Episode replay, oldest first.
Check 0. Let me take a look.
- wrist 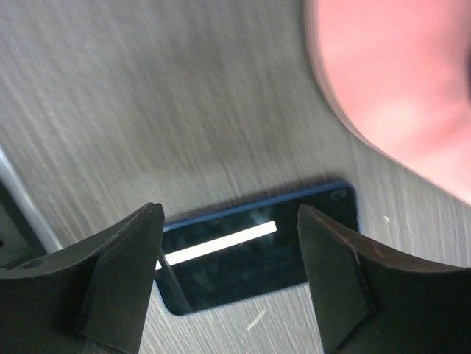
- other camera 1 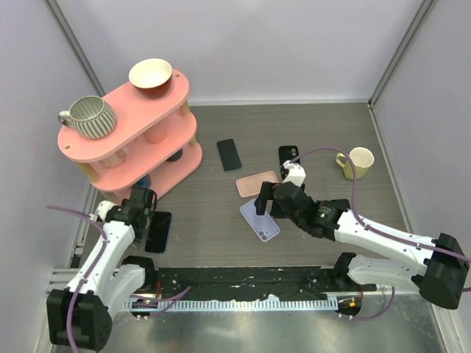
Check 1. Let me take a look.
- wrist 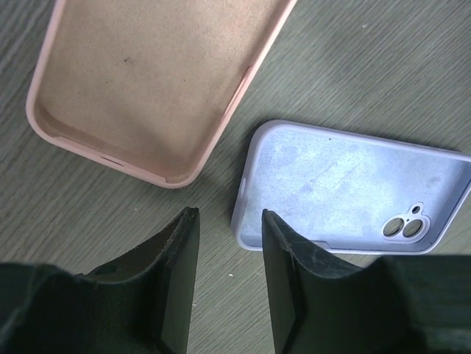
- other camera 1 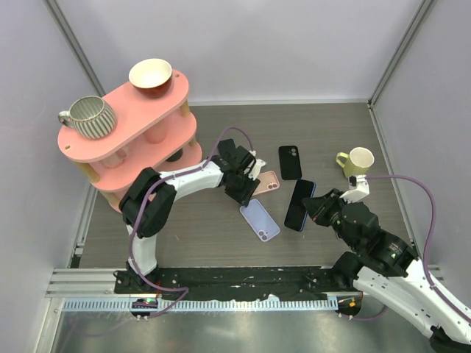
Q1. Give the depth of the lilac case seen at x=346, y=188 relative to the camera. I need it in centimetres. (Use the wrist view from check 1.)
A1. Approx. 17.3 centimetres

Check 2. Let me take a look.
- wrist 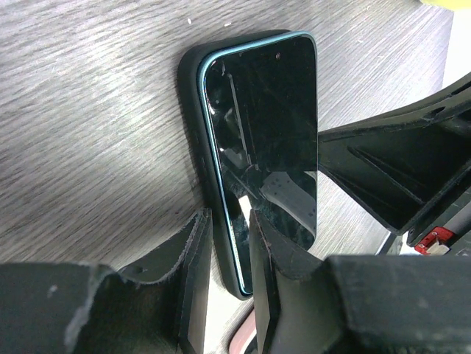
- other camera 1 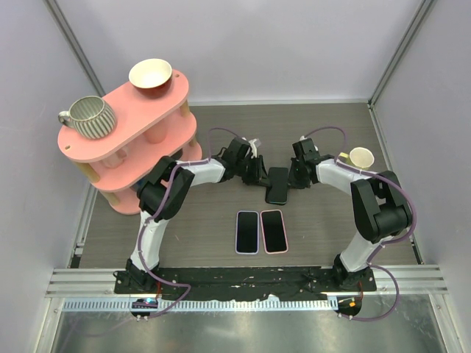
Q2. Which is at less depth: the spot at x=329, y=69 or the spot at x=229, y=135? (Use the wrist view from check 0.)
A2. The spot at x=329, y=69

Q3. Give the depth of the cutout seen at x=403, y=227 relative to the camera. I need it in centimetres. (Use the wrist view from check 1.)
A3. Approx. 20.2 centimetres

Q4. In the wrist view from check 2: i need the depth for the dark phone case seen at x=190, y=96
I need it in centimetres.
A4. Approx. 11.9 centimetres

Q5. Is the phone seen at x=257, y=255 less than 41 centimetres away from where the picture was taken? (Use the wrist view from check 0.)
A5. Yes

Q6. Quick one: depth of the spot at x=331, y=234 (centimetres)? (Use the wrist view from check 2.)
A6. Approx. 28.8 centimetres

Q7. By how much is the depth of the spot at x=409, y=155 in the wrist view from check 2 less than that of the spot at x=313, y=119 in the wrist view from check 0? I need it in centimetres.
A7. 3.6 centimetres

